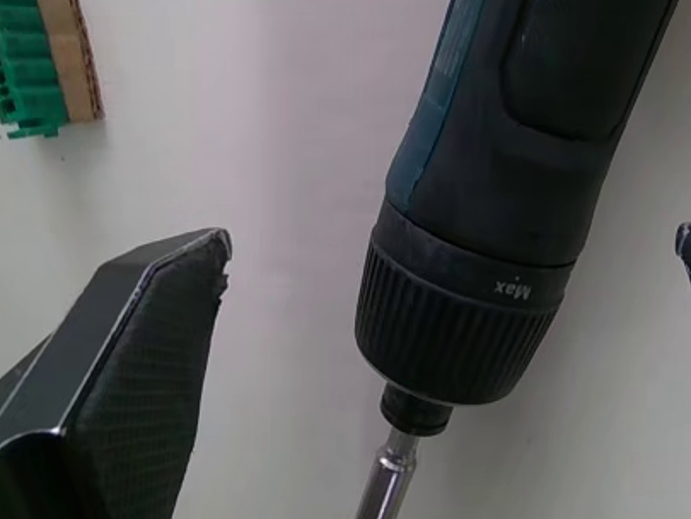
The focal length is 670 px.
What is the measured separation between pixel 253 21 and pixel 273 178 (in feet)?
0.12

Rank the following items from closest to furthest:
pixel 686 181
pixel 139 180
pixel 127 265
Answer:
pixel 127 265 < pixel 686 181 < pixel 139 180

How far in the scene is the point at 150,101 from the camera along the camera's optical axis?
0.16 metres

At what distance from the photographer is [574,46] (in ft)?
0.32

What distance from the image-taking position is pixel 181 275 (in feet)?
0.28

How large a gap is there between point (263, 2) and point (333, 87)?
0.02 m

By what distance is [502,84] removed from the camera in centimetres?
10.2

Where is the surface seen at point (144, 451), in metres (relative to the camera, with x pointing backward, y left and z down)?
(-0.075, 0.021, 0.020)

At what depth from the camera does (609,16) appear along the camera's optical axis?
0.310 feet

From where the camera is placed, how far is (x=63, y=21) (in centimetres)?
17.0

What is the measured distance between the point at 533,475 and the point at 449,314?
5.0 centimetres

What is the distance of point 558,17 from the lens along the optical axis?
0.314ft

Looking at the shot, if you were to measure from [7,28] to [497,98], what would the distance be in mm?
126

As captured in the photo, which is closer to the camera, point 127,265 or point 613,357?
point 127,265

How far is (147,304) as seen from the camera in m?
0.08

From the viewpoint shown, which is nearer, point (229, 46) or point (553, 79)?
point (553, 79)

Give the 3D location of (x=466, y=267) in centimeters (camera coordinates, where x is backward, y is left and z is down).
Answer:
(-11.2, -2.0, 0.1)

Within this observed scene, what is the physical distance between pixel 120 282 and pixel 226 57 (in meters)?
0.09

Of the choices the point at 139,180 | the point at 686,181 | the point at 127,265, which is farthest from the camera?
the point at 139,180

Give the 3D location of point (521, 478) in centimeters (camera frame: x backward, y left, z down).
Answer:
(-14.4, -3.8, 4.7)

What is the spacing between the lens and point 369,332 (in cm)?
12.8

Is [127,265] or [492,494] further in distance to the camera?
[492,494]
